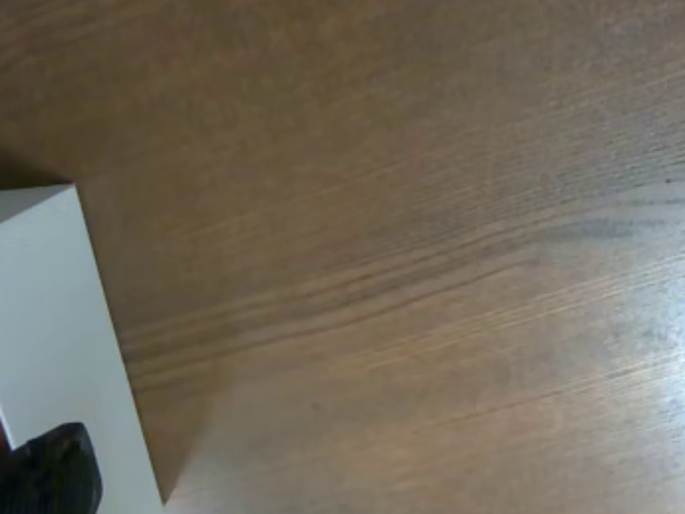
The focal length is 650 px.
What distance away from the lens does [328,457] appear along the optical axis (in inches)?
14.12

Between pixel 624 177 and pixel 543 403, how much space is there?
0.126 metres

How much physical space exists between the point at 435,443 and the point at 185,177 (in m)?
0.189

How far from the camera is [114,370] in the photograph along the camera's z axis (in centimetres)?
34.1

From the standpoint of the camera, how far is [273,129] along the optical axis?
29.7 centimetres

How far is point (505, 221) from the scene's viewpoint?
30.0cm

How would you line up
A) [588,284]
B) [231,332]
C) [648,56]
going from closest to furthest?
[648,56], [588,284], [231,332]

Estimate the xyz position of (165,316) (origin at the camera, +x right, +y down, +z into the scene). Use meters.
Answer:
(-0.088, 0.030, 0.338)

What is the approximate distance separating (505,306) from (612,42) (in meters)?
0.133

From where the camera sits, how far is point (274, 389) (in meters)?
0.347

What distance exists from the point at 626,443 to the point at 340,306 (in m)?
0.171

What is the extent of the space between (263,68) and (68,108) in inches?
3.64

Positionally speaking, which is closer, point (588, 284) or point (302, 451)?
point (588, 284)

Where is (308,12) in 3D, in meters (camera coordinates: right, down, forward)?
(-0.014, -0.106, 0.277)

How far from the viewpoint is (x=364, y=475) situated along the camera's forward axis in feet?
1.183

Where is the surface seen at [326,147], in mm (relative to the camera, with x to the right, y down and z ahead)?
(-7, -50, 297)

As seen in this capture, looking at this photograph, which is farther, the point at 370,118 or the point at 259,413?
the point at 259,413

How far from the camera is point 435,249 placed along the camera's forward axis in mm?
309

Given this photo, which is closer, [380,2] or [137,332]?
[380,2]

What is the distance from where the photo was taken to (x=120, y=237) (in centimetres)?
32.4

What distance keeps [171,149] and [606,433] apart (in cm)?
26.5

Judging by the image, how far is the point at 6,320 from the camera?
0.859 ft

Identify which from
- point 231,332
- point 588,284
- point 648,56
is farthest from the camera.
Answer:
point 231,332
